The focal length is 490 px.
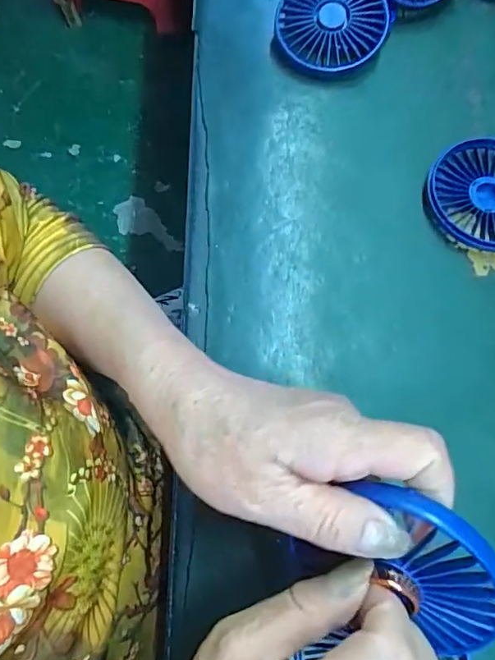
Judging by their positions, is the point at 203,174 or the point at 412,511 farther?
the point at 203,174

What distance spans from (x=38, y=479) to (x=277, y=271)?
0.211 meters

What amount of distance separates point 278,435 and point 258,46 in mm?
358

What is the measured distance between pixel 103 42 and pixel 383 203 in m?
1.211

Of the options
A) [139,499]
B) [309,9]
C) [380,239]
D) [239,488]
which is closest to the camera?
[239,488]

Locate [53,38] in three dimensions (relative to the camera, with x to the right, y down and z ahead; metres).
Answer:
(-0.527, -0.789, 1.305)

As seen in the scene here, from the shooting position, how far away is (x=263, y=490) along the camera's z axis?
7.27 inches

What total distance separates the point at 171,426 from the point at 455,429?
211 mm

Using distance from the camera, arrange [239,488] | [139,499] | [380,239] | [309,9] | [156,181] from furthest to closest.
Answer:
[156,181] > [309,9] > [380,239] > [139,499] > [239,488]

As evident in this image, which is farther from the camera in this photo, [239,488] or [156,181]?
[156,181]

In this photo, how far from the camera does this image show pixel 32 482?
20.1 cm

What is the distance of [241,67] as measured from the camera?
1.343 ft

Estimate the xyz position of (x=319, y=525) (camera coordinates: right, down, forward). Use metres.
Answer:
(0.026, 0.071, 0.182)

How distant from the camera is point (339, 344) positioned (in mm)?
339

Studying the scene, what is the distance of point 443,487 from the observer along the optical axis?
194 mm

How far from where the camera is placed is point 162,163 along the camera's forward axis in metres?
1.177

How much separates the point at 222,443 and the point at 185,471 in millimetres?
24

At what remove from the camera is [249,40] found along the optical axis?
1.361 feet

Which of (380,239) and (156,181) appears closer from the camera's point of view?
(380,239)

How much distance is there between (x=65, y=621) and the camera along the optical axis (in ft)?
0.699

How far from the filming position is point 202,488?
0.657ft

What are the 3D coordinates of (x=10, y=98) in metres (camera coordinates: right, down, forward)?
(-0.570, -0.554, 1.151)

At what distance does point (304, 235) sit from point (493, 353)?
15.2 centimetres
